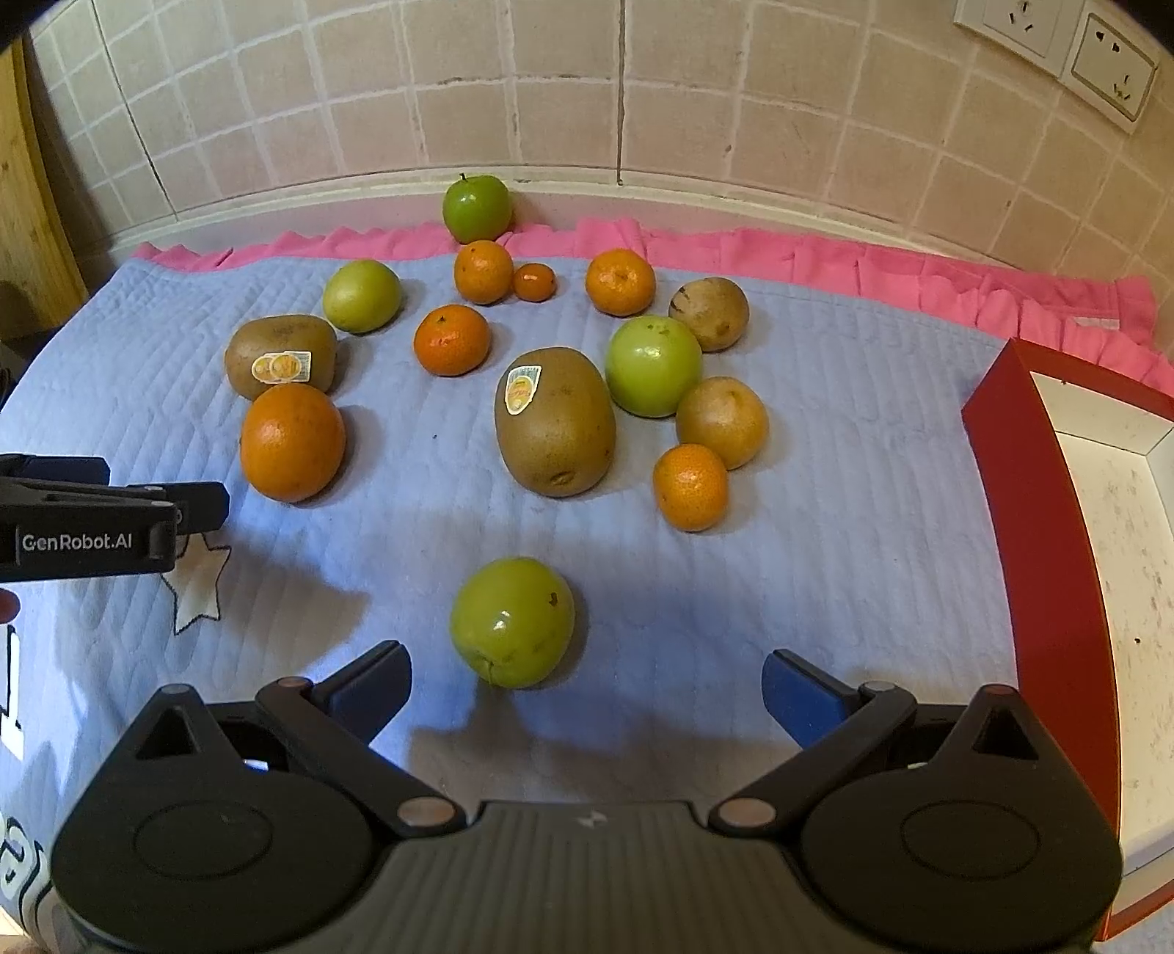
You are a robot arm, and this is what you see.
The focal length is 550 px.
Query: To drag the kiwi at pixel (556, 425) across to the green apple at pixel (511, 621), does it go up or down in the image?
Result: down
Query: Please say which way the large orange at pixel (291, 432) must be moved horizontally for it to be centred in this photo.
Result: right
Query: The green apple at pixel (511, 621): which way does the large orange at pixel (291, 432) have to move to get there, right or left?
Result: right
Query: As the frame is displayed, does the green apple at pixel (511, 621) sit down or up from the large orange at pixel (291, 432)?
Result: down
